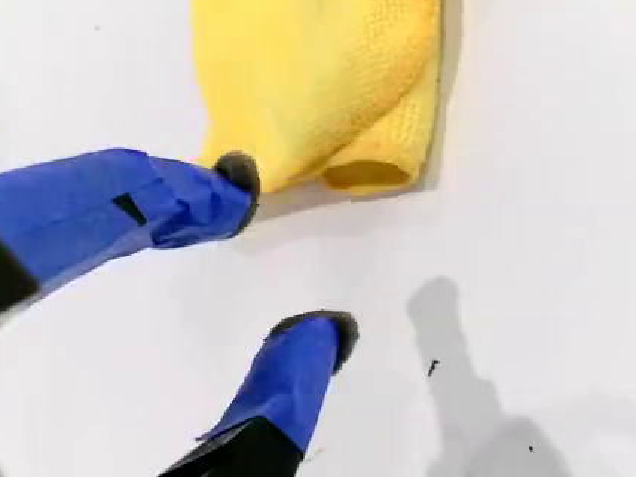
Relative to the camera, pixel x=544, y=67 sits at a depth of one hundred seventy-seven millimetres.
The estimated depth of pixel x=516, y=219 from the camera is one hundred eighty-two millimetres.
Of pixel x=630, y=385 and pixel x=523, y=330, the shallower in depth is pixel x=630, y=385.
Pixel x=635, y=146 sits one hundred fifty-seven millimetres from the camera.
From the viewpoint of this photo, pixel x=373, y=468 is two hundred twenty-two millimetres away.
